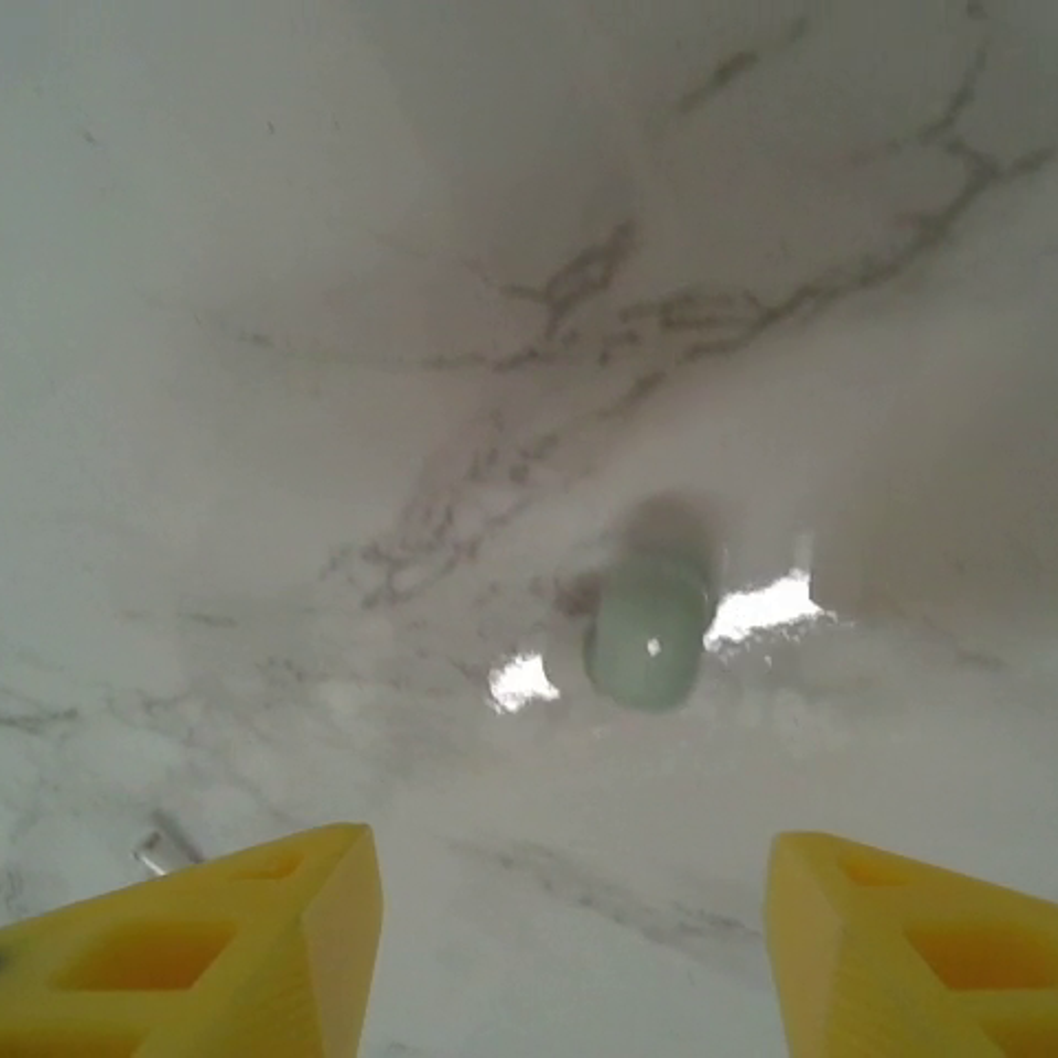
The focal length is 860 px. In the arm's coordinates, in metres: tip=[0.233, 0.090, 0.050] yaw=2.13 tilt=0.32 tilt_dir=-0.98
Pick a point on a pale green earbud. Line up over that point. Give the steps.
Pale green earbud: pixel (646, 631)
Spot straight below the gripper: (636, 723)
Error right in the image ≈ 0.001 m
Error up in the image ≈ 0.015 m
Image right, in the arm's axes = (cos(yaw), sin(yaw)) = (cos(2.13), sin(2.13)) = (-0.531, 0.848)
Image up, in the arm's axes = (-sin(yaw), cos(yaw)) = (-0.848, -0.531)
Move = error right · image right + error up · image up = 0.001 · (-0.531, 0.848) + 0.015 · (-0.848, -0.531) = (-0.013, -0.007) m
Target = tip + move = (0.233, 0.090) + (-0.013, -0.007) = (0.220, 0.083) m
Length of the move = √((-0.013)² + (-0.007)²) = 0.015 m
Lined up already (within 0.02 m)? 0.015 < 0.02, so yes
